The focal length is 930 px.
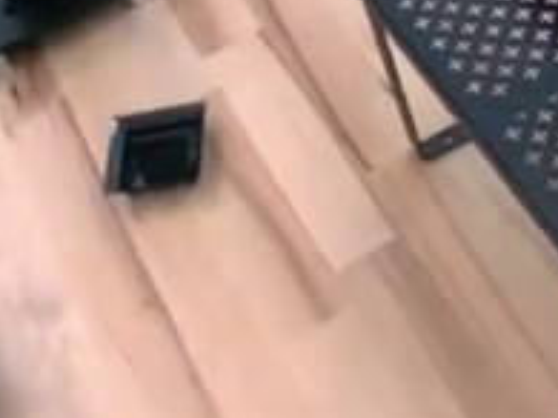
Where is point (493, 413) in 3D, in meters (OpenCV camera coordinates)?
(0.108, 0.104, 0.457)

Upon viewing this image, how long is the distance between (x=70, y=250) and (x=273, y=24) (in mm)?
206

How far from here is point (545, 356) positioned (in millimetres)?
466

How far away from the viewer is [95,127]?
2.189 feet

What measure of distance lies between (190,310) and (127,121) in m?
0.15

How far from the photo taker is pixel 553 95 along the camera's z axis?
1.284 feet

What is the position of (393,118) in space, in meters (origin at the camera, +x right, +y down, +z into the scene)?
(0.073, -0.056, 0.592)

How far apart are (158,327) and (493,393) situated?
7.91 inches

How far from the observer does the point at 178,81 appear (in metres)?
0.67

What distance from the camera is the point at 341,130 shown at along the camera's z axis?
1.965 ft

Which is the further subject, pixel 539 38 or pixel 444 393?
pixel 444 393

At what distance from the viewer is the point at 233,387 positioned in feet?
1.70

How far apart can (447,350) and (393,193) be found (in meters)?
0.11

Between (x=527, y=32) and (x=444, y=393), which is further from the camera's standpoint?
(x=444, y=393)

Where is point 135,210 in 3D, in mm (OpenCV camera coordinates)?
(-84, 2, 614)

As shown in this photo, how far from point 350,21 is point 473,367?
27.8cm

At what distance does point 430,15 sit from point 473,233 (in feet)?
0.46

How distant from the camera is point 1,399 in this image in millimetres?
564

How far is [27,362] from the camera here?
1.881 feet

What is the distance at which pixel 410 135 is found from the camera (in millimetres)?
555
